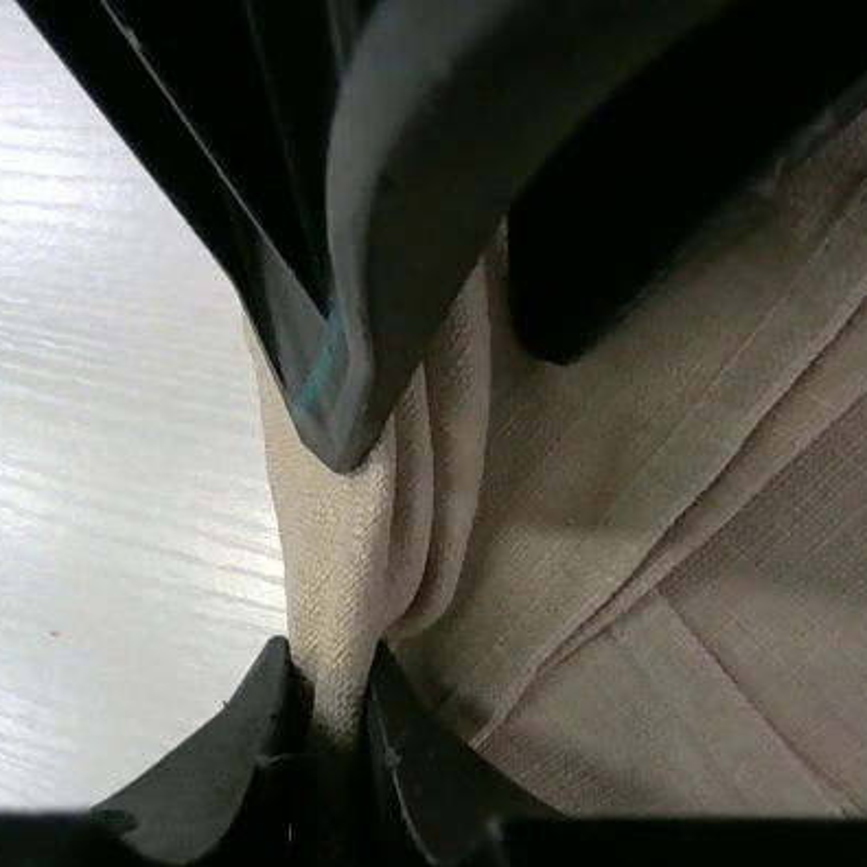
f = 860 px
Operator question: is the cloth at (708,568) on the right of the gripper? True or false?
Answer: true
